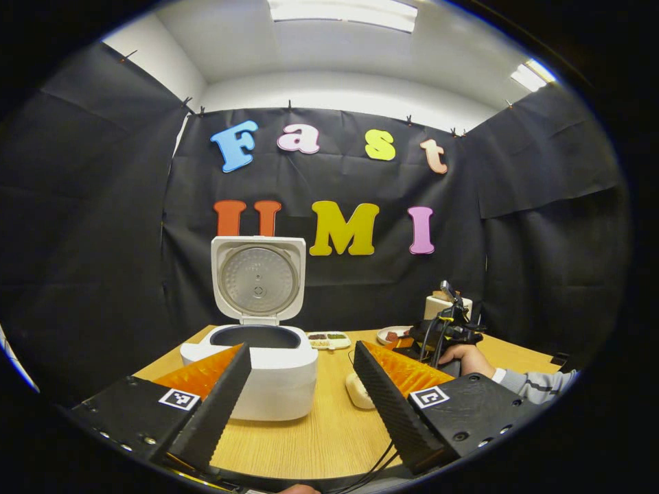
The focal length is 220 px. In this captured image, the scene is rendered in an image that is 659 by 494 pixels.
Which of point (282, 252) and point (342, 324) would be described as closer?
point (282, 252)

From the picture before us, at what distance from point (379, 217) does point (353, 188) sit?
196mm

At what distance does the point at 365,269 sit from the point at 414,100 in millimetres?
1413

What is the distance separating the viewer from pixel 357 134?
1.013m

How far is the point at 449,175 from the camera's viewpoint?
105.5 centimetres

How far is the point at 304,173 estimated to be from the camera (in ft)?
3.126

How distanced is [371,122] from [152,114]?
1.130 metres

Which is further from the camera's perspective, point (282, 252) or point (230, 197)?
point (230, 197)

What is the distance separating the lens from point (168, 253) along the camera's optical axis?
30.13 inches

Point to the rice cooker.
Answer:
(255, 371)

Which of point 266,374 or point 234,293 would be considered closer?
point 266,374

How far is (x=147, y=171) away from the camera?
62.0 centimetres

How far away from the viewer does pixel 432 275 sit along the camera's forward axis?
1037 mm

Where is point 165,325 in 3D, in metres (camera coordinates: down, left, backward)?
(0.394, 0.711, -0.706)

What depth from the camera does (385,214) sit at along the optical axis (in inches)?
40.11

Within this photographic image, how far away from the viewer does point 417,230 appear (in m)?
1.038

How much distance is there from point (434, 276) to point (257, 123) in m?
1.269

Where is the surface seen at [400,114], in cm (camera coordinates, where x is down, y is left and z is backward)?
(-94.5, -47.4, -110.0)
